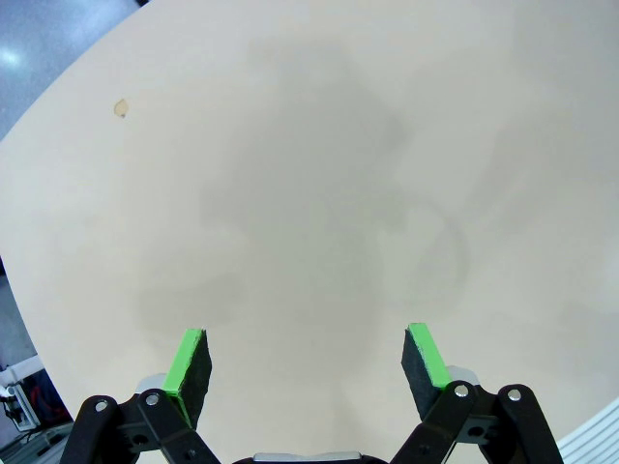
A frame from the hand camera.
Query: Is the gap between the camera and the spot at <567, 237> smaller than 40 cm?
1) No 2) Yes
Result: 2) Yes
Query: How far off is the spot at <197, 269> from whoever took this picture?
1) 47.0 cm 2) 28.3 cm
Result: 2) 28.3 cm
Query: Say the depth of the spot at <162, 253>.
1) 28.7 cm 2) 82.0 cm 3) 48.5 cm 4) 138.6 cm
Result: 1) 28.7 cm
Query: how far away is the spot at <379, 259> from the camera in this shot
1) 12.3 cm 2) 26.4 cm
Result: 2) 26.4 cm
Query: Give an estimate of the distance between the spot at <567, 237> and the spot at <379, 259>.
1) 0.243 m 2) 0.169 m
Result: 2) 0.169 m
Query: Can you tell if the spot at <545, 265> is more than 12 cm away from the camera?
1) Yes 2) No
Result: 1) Yes
